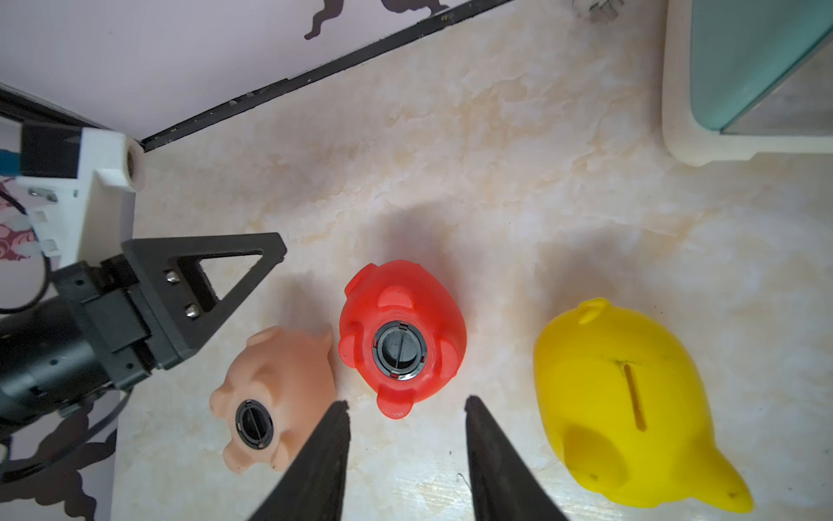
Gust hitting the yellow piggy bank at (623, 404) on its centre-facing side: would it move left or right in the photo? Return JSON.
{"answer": "right"}

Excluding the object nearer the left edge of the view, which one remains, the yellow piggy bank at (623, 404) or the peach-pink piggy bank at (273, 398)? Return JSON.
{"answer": "the yellow piggy bank"}

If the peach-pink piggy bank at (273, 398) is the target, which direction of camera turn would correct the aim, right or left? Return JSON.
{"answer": "left"}

